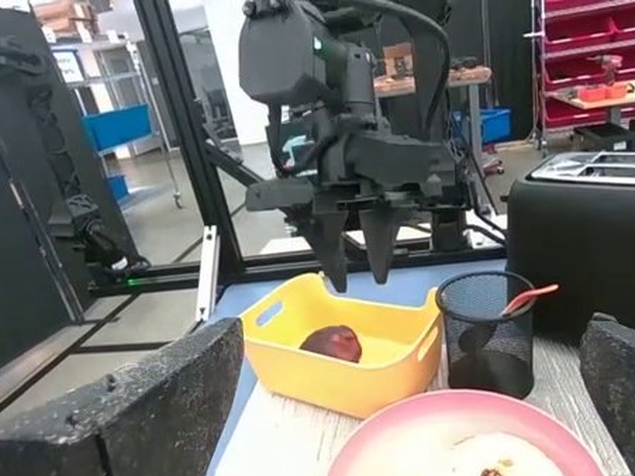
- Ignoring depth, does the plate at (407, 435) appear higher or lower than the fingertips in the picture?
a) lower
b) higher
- a
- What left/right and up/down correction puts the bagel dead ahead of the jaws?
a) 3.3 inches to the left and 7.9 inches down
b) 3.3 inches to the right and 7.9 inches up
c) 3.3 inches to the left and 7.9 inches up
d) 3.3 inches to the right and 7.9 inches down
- d
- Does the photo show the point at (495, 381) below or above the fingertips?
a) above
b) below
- b
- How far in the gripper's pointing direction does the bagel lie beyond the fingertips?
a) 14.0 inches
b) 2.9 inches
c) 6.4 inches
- c
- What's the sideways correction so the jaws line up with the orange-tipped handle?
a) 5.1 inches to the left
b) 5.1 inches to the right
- b
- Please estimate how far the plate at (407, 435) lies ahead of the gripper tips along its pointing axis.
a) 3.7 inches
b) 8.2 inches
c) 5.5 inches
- b
